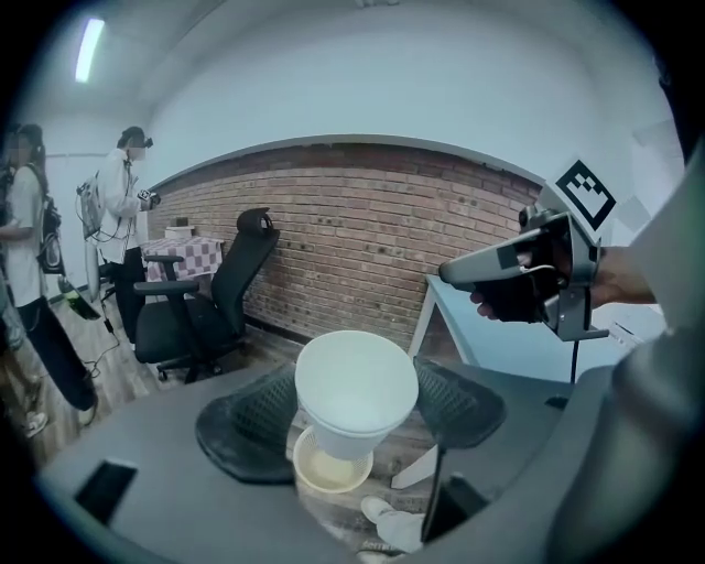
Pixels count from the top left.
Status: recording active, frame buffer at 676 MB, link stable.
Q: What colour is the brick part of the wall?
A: The brick part of the wall is reddish brown.
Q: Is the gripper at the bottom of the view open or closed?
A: Partly open, around a white container
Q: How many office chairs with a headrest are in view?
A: There is one office chair with a headrest.
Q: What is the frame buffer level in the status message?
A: 676 MB
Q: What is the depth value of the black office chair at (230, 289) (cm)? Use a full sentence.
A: From where the picture was taken, the black office chair at (230, 289) is about 75 cm away.
